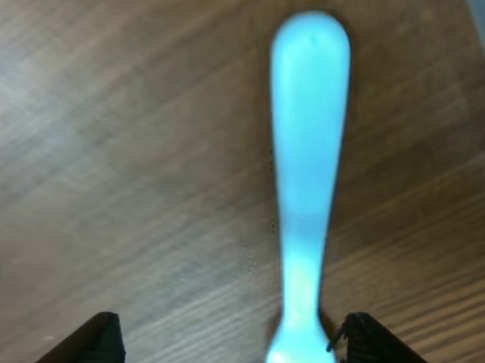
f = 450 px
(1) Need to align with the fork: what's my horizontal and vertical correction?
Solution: 1 inch to the right / 2 inches up
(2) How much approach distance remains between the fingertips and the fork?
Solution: 2 inches
